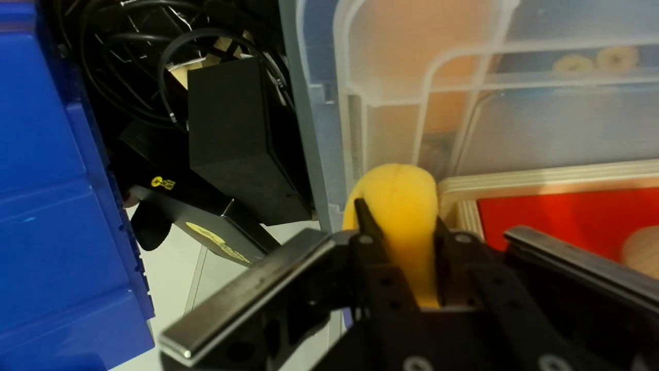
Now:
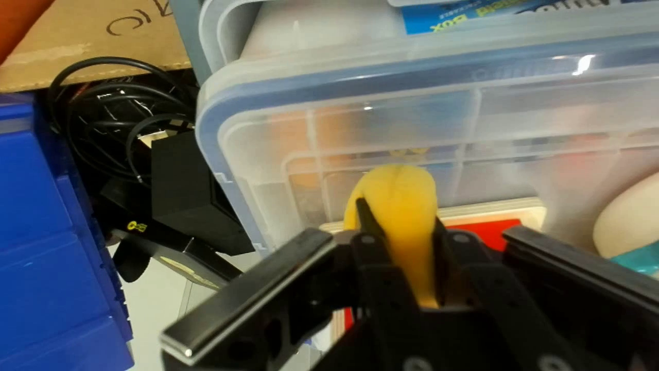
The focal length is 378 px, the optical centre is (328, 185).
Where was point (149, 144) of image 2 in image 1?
[183, 78]
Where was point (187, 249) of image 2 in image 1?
[226, 213]
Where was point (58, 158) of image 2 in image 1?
[69, 83]
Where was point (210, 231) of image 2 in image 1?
[256, 191]
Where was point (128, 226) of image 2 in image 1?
[152, 183]
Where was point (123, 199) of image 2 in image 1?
[147, 150]
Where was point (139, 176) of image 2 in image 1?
[172, 114]
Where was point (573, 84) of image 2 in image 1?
out of view
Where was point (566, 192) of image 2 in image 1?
out of view
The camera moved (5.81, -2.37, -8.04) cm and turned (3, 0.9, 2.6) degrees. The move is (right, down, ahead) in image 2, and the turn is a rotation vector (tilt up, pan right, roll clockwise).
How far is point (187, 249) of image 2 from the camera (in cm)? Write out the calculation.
Match in image 1: (226, 213)
Lens distortion: small
Without the rotation = (226, 213) rotated by (-3, -0.9, -2.6) degrees = (221, 238)
Disparity in x = 221 − 187 = 34 px
Pixels from centre = 221 − 328 = -107 px
Depth = (focal length × move right − pixels from centre × move ahead) / disparity = (378 × 5.81 − (-107) × (-8.04)) / 34 = (2196.18 − 860.28) / 34 = 1335.9 / 34 = 39.3 cm
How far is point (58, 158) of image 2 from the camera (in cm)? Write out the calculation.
Match in image 1: (69, 83)
Lens distortion: small
Without the rotation = (69, 83) rotated by (-3, -0.9, -2.6) degrees = (59, 115)
Disparity in y = 115 − 158 = -43 px
Pixels from centre = 115 − 185 = -70 px
Depth = (focal length × move down − pixels from centre × move ahead) / disparity = (378 × (-2.37) − (-70) × (-8.04)) / (-43) = (-895.86 − 562.8) / (-43) = -1458.66 / (-43) = 33.9 cm
